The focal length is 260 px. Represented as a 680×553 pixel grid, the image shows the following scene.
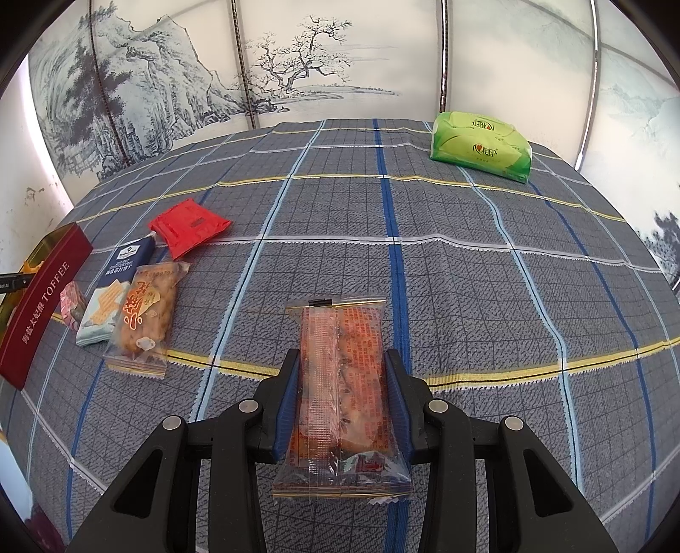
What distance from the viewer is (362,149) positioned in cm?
32.3

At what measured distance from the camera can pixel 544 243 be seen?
182 millimetres

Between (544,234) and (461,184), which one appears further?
(461,184)

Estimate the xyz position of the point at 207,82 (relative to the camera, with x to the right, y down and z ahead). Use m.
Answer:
(-0.356, -0.547, 0.465)

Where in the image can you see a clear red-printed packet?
(340, 383)

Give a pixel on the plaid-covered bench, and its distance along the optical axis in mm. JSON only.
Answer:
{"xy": [468, 277], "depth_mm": 162}

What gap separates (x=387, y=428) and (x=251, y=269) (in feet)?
0.455

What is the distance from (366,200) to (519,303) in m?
0.157

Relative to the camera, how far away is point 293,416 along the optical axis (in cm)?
8.8

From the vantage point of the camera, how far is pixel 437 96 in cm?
47.3

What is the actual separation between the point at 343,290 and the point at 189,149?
559 millimetres

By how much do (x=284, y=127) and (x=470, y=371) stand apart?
1.711 ft

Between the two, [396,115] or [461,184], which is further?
[396,115]

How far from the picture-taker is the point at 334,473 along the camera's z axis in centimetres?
8.2

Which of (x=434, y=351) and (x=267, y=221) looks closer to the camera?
(x=434, y=351)

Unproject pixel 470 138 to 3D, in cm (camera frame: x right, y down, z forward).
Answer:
(15.6, -18.1, 25.1)

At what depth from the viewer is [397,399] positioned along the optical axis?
0.283 ft

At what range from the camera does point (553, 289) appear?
149mm

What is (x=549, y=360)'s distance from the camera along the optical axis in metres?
0.115
